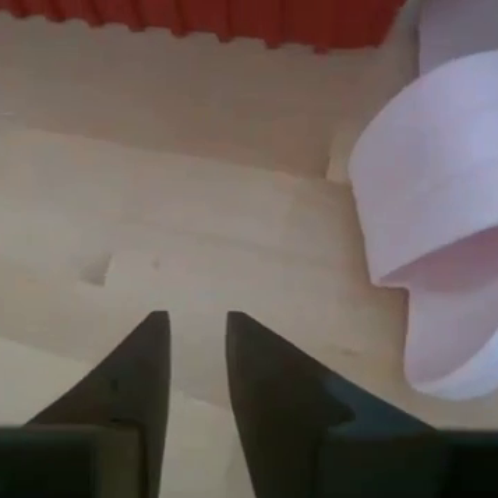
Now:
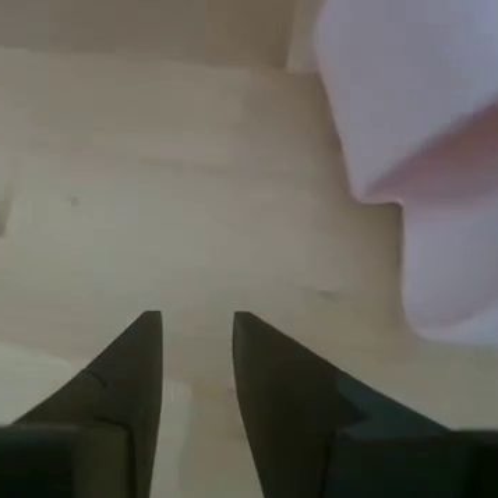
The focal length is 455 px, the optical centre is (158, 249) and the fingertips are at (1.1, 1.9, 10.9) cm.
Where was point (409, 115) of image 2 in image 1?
[414, 232]
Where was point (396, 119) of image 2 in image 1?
[406, 233]
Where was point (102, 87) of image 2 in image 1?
[184, 180]
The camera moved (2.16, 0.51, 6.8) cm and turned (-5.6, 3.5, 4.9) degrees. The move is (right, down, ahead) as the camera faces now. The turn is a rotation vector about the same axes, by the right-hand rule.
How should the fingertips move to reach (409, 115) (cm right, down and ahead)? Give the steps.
Same point in image 1: (414, 232)
Lens distortion: small
With the camera's turn undone = (414, 232) rotated by (5.6, -3.5, -4.9) degrees = (377, 168)
Parallax in y = 168 − 115 = 53 px
Pixels from centre = 168 − 249 = -81 px
Depth = (focal length × move down − pixels from centre × move ahead) / parallax = (455 × 0.51 − (-81) × 6.8) / 53 = (232.05 − (-550.8)) / 53 = 782.85 / 53 = 14.8 cm
Right of the camera = (x − centre x) × depth / focal length = (409 − 158) × 14.8 / 455 = 8.2 cm
Down from the camera = (y − centre y) × depth / focal length = (115 − 249) × 14.8 / 455 = -4.4 cm
From the fingertips = (right, down, depth) − fingertips = (8.2, -4.4, 14.8) − (1.1, 1.9, 10.9) = (7.1, -6.3, 3.9) cm
If I closed now, would that point be between the fingertips? no
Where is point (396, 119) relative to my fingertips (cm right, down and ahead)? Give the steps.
Same point in image 1: (406, 233)
Lens distortion: small
With the camera's turn undone = (406, 233) rotated by (5.6, -3.5, -4.9) degrees = (369, 170)
Parallax in y = 170 − 119 = 51 px
Pixels from centre = 170 − 249 = -79 px
Depth = (focal length × move down − pixels from centre × move ahead) / parallax = (455 × 0.51 − (-79) × 6.8) / 51 = (232.05 − (-537.2)) / 51 = 769.25 / 51 = 15.1 cm
Right of the camera = (x − centre x) × depth / focal length = (396 − 158) × 15.1 / 455 = 7.9 cm
Down from the camera = (y − centre y) × depth / focal length = (119 − 249) × 15.1 / 455 = -4.3 cm
From the fingertips = (right, down, depth) − fingertips = (7.9, -4.3, 15.1) − (1.1, 1.9, 10.9) = (6.8, -6.2, 4.2) cm
If I closed now, would that point be between the fingertips? no
